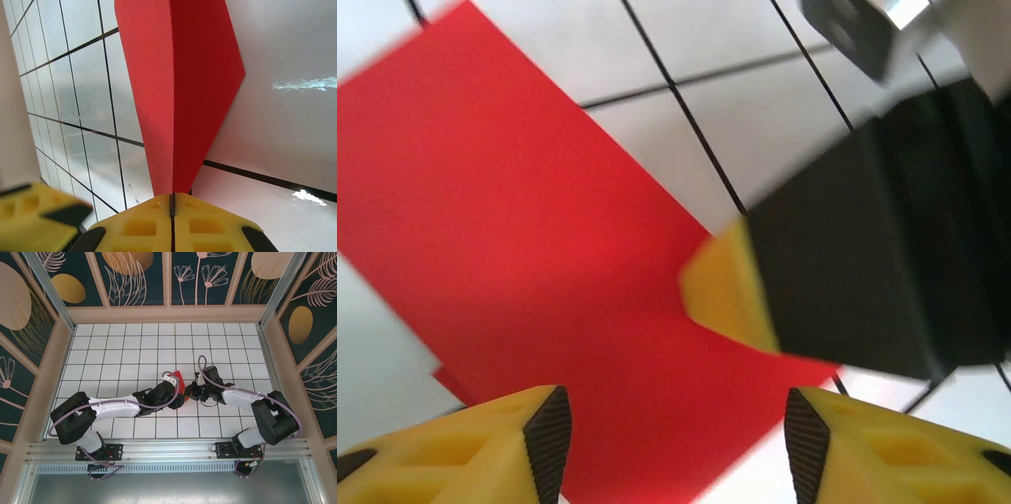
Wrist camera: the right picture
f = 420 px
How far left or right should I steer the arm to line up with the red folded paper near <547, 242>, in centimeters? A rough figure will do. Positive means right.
-5
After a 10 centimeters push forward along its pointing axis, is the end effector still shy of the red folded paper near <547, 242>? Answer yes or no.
No
